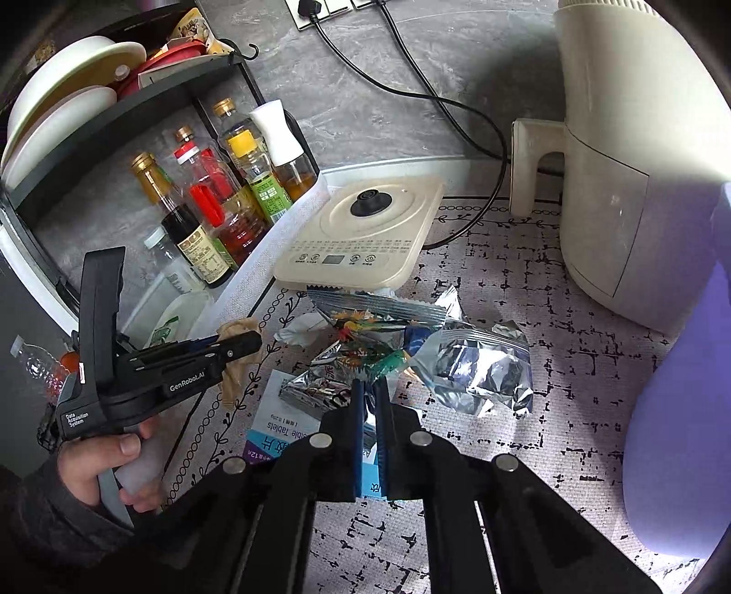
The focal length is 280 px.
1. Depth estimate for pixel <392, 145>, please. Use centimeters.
about 36.2 cm
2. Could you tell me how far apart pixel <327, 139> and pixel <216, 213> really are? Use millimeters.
about 213 mm
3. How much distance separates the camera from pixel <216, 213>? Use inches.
about 12.5 in
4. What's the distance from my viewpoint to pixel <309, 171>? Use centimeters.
about 39.5 cm
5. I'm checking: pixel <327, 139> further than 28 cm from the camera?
yep
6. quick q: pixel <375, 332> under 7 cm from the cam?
nope
